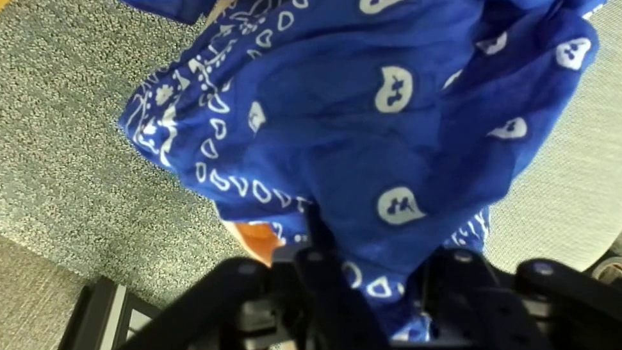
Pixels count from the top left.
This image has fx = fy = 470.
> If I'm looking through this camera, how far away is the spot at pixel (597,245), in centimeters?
60 cm
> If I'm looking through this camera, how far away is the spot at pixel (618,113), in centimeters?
55 cm
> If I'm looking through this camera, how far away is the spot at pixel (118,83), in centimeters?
89 cm
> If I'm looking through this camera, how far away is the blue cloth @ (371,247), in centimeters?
13 cm
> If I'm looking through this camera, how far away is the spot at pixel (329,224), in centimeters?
14 cm
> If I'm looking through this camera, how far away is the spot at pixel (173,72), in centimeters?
18 cm
